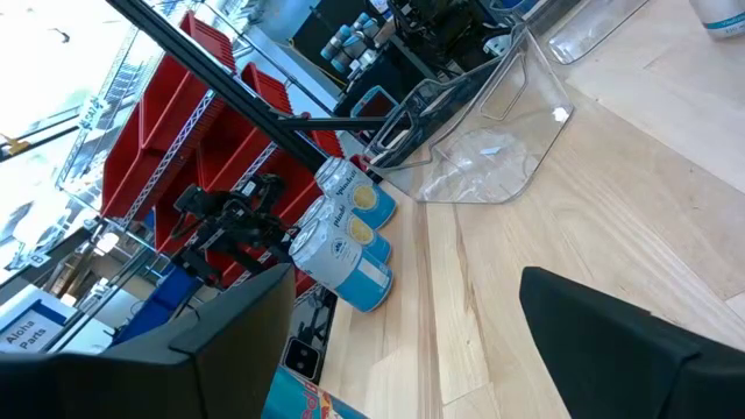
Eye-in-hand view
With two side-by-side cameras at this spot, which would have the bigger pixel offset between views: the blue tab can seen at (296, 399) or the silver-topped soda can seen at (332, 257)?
the blue tab can
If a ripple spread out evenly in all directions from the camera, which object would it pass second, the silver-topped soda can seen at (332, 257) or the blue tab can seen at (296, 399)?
the silver-topped soda can
